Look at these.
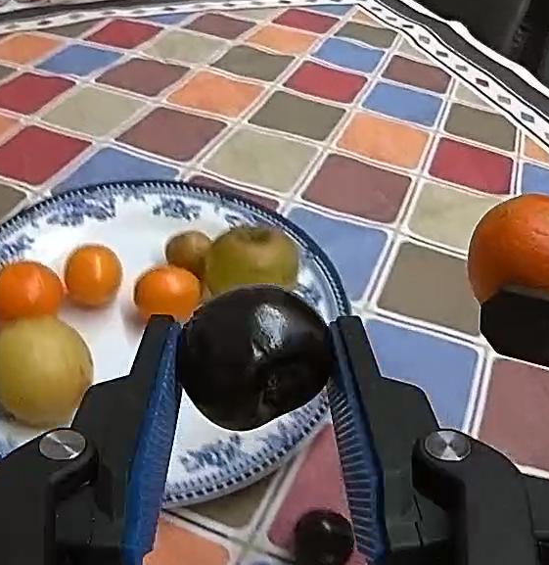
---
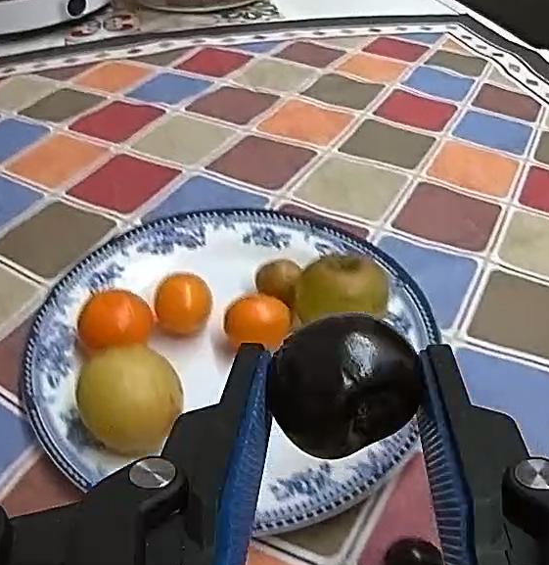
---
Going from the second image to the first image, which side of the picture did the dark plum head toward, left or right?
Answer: left
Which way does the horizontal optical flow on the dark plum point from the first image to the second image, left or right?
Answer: right
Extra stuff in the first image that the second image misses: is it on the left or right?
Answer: right
